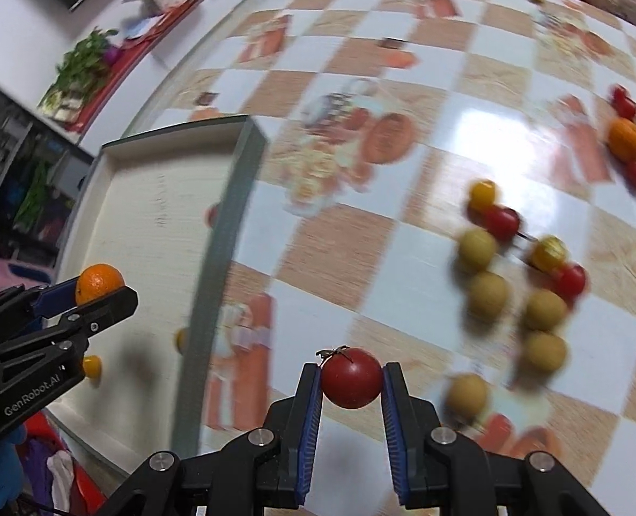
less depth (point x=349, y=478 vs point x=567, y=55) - Point x=349, y=478.
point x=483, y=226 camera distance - 19 cm.
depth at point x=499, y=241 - 19 cm.
